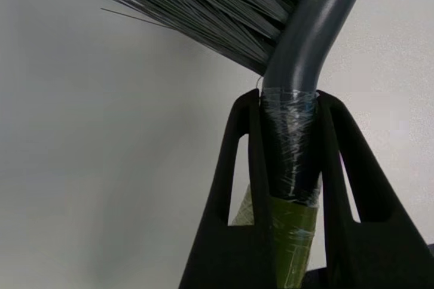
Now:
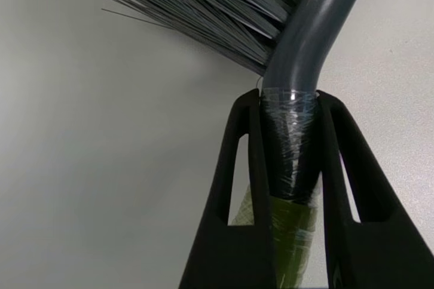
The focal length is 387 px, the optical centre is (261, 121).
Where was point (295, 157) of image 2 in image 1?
moved
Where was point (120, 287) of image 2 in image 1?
[109, 60]
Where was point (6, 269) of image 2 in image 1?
out of view
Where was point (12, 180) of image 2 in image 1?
out of view
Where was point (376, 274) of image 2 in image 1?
on the gripper
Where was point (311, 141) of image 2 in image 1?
on the gripper
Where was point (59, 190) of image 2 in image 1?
out of view
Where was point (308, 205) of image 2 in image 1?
on the gripper
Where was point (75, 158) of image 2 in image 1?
out of view
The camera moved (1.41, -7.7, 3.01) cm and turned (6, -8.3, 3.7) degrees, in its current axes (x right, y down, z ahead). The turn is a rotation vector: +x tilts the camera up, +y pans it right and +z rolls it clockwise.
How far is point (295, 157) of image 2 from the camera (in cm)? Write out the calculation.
In image 1: it moved, so can't triangulate
Estimated depth ≈ 10.9 cm
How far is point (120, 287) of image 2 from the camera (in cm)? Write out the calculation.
In image 1: (109, 60)
Lens distortion: small
Without the rotation = (109, 60) rotated by (-6, 8.3, -3.7) degrees = (170, 110)
Disparity in y = 110 − 287 = -177 px
Pixels from centre = 110 − 121 = -11 px
Depth = (focal length × move down − pixels from centre × move ahead) / disparity = (387 × (-7.7) − (-11) × 3.01) / (-177) = (-2979.9 − (-33.11)) / (-177) = -2946.79 / (-177) = 16.6 cm
